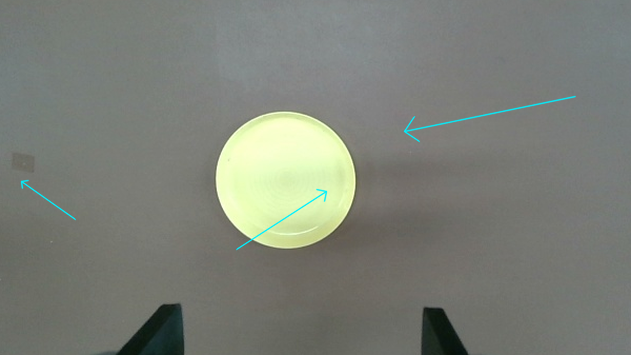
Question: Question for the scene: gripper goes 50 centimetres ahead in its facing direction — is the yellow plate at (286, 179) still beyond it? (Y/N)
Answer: N

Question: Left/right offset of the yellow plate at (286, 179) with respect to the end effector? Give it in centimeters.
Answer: 4.9 centimetres left to line up with the yellow plate at (286, 179).

